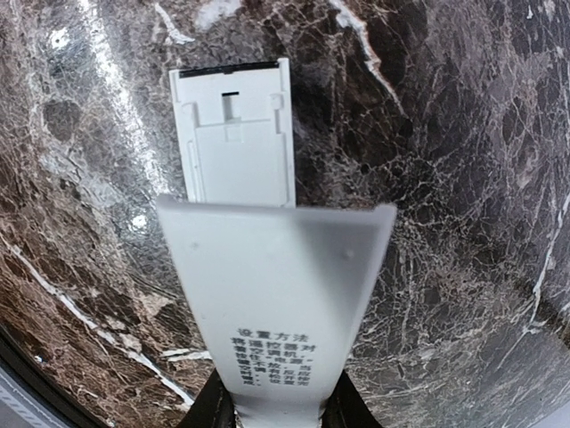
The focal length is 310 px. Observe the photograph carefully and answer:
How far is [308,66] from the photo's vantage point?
0.086 m

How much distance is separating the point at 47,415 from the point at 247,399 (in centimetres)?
25.0

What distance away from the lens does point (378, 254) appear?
3.9 cm

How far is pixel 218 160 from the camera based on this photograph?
0.247 feet

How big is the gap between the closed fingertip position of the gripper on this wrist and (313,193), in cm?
6.1

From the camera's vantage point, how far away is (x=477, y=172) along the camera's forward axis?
0.104 meters

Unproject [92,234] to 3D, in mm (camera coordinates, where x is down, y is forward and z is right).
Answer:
(8, 107, -74)

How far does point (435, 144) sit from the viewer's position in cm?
9.9

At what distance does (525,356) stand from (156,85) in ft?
1.000

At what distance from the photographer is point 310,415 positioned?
0.077m

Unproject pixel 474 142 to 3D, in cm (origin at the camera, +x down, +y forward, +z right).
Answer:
(-2.8, 9.9, 7.6)

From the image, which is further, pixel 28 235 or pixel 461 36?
pixel 28 235

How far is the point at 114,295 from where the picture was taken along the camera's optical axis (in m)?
0.121

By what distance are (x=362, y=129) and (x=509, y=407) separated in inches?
14.40

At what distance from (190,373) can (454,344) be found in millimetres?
154

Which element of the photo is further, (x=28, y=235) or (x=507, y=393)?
(x=507, y=393)

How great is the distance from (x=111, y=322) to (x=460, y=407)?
0.276m

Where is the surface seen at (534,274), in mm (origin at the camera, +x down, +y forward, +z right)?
(35, 133, 152)

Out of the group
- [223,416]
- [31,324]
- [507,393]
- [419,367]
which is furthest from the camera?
[507,393]

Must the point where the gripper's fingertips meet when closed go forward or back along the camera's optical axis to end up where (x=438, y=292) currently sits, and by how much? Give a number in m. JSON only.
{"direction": "forward", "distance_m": 0.036}

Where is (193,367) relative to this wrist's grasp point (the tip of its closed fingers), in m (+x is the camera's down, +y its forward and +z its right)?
(0.029, 0.050, -0.044)

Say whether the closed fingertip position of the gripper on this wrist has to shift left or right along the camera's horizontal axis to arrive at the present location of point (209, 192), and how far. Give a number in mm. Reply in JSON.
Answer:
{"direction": "left", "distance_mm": 18}

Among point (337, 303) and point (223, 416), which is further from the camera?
point (223, 416)

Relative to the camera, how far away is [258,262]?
42 millimetres

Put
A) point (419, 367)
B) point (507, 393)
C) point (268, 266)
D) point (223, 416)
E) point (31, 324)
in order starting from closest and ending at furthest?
point (268, 266) → point (223, 416) → point (31, 324) → point (419, 367) → point (507, 393)

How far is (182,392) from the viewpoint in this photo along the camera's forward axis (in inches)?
6.08

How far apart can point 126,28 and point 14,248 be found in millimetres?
112
